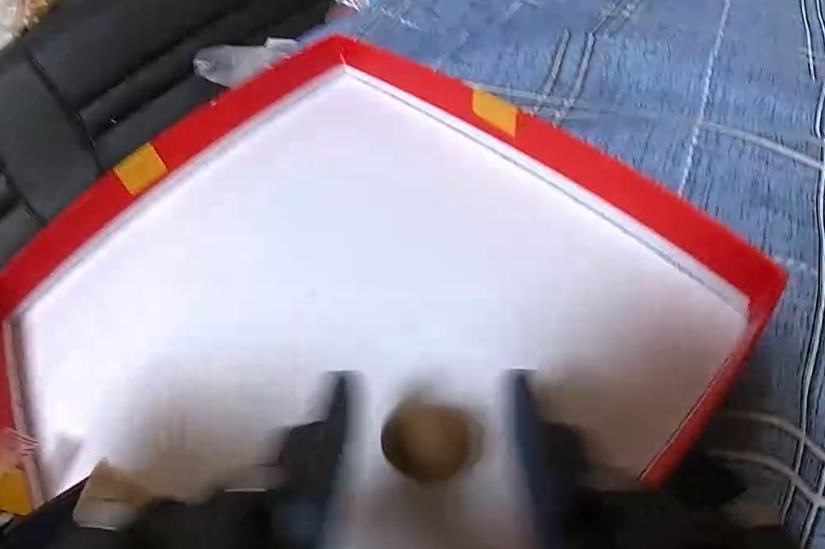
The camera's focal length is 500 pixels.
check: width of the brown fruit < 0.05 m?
yes
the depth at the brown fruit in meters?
About 0.138 m from the camera.
